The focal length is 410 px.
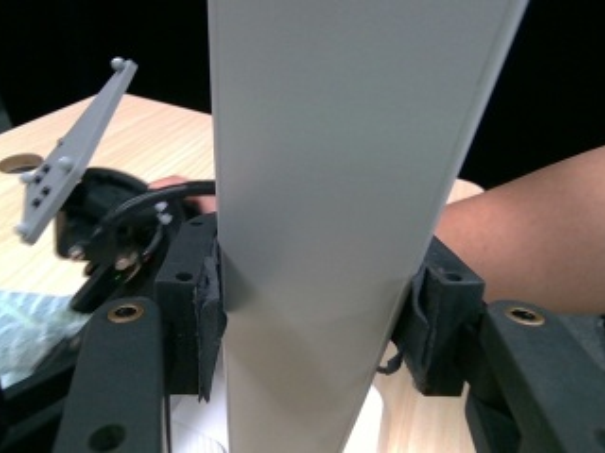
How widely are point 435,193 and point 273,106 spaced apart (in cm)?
3.2

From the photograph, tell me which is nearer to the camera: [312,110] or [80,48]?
[312,110]

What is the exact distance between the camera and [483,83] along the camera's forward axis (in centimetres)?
6.3

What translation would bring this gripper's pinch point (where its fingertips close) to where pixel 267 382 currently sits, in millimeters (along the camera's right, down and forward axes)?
(-10, 39, 7)

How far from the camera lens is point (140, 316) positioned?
70mm

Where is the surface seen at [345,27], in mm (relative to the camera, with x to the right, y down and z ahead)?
(6, -28, 58)

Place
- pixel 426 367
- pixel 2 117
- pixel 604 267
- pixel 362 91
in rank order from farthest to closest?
pixel 2 117, pixel 604 267, pixel 426 367, pixel 362 91

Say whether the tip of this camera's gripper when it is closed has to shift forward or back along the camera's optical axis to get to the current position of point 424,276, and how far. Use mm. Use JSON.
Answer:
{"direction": "back", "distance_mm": 25}

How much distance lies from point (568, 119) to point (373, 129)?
976mm

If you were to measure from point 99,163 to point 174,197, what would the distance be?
1.114 ft

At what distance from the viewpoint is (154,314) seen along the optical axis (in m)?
0.070

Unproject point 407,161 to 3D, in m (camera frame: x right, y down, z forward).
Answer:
(0.017, -0.011, 0.071)

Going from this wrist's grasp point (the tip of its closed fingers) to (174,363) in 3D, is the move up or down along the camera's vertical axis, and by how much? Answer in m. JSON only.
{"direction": "down", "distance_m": 0.019}

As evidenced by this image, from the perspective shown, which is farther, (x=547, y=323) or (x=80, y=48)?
(x=80, y=48)

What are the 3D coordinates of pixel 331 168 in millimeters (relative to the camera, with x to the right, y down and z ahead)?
(5, -10, 72)

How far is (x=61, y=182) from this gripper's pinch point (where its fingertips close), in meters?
0.120

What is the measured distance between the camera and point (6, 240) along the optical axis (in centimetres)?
34.8

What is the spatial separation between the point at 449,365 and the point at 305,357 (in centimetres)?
3.6

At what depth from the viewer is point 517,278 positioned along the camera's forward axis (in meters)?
0.244

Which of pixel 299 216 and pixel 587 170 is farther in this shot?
pixel 587 170

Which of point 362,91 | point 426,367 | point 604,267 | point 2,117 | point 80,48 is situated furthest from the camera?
point 2,117

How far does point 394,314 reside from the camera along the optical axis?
0.306ft

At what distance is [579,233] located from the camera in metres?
0.234

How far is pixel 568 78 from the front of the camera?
830 mm

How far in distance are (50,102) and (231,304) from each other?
1.494 meters

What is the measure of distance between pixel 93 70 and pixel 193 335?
1.483 meters

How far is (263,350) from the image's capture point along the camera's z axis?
0.356 feet
